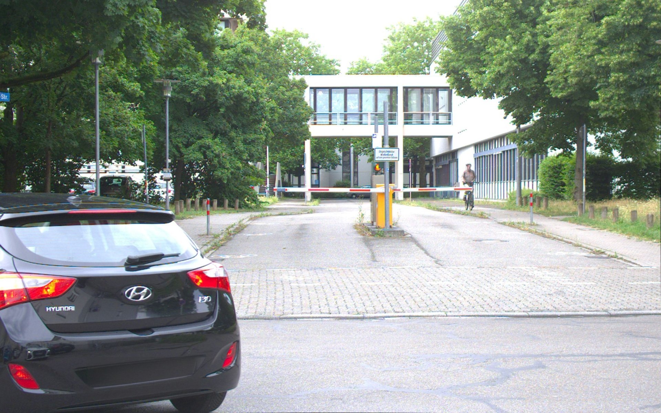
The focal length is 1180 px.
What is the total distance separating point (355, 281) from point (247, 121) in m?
31.9

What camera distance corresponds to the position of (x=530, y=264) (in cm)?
2039

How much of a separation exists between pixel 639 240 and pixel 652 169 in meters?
19.9

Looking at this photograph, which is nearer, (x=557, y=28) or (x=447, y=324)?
(x=447, y=324)

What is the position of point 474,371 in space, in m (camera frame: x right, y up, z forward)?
(1.20, -1.39, 9.72)

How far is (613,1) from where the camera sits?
33929 mm

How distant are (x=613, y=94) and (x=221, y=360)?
28.3m

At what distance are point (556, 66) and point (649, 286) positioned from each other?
24.4 meters

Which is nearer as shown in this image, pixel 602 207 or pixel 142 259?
pixel 142 259

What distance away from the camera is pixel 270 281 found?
57.9 feet

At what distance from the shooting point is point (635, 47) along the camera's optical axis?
108ft

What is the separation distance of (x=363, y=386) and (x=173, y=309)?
2.68 m

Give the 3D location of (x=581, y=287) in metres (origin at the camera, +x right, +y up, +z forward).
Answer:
(3.68, -1.23, 17.12)

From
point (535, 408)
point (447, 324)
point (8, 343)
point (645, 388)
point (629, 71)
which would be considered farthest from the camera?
point (629, 71)

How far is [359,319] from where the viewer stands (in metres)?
14.1

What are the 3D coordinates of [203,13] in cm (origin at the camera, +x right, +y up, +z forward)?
(-283, 424, 2672)

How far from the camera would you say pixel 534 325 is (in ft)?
44.2

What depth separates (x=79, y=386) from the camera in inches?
248

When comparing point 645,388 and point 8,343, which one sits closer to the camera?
point 8,343

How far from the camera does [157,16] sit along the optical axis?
73.7ft

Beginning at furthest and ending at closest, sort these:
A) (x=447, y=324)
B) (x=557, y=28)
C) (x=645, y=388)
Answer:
(x=557, y=28), (x=447, y=324), (x=645, y=388)

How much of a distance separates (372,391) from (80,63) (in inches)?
990

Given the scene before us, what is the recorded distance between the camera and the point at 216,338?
22.1 ft
